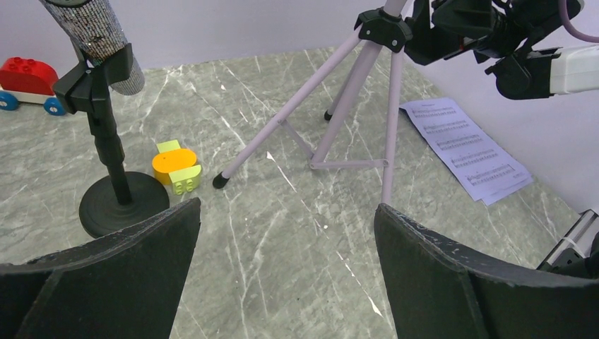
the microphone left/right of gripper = left
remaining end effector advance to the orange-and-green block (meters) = 0.202
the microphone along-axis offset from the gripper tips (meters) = 0.138
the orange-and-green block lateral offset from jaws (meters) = 0.174 left
